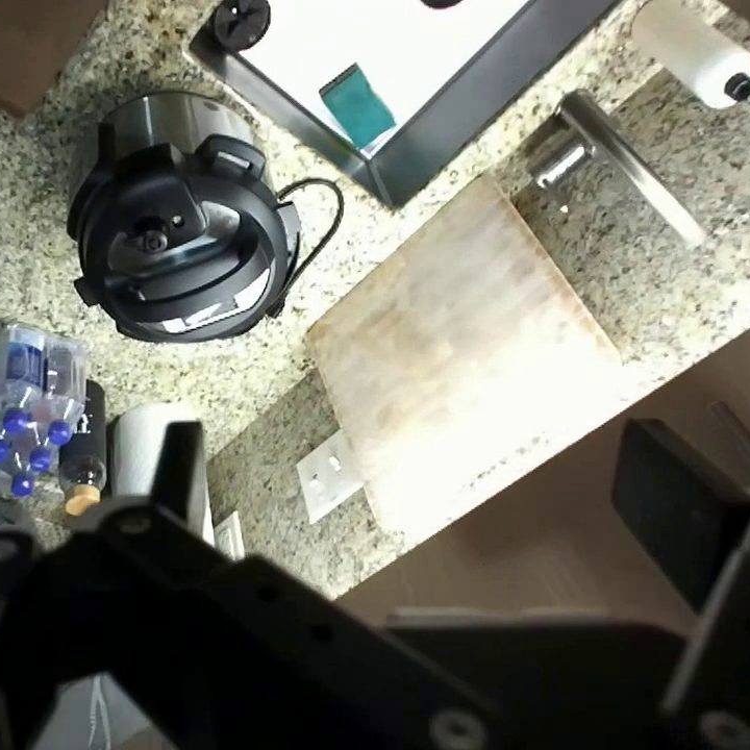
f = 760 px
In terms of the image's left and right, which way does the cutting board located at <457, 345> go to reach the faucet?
right
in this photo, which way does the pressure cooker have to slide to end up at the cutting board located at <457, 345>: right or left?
right
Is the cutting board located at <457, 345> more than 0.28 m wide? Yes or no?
yes
